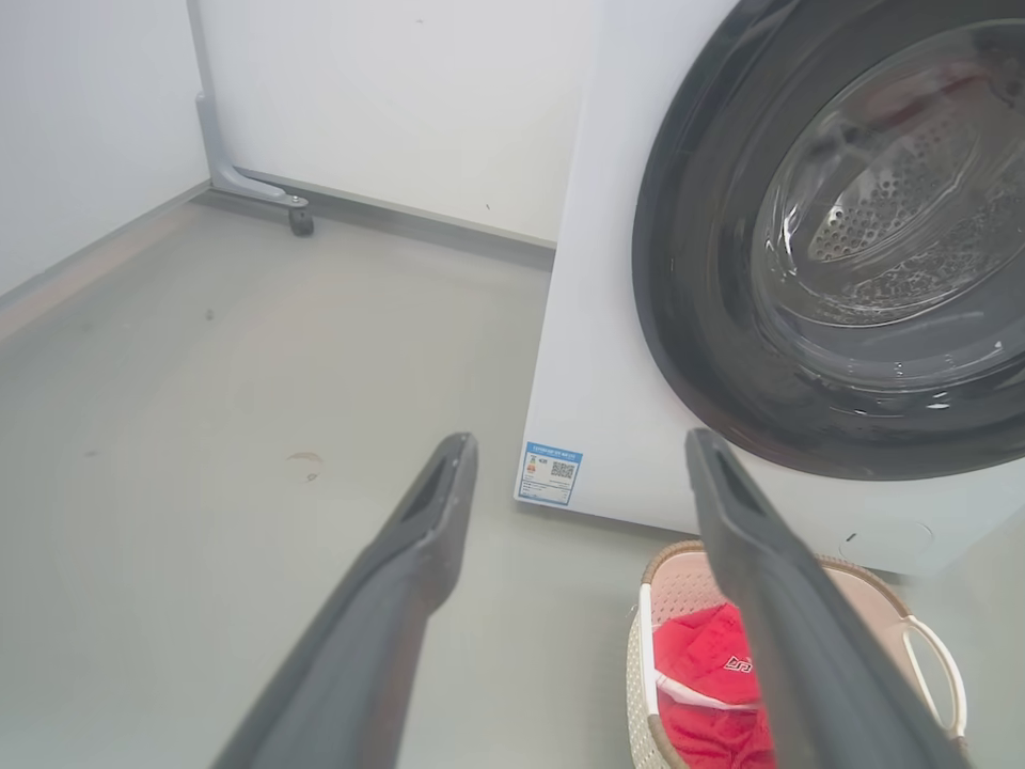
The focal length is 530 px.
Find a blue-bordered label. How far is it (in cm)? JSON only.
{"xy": [551, 468], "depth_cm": 65.2}
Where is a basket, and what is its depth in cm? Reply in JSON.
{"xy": [679, 591], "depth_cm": 58.9}
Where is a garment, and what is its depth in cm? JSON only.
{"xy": [712, 713], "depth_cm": 52.1}
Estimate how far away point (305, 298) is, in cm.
97.7
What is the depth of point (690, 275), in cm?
42.8
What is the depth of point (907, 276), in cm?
45.6
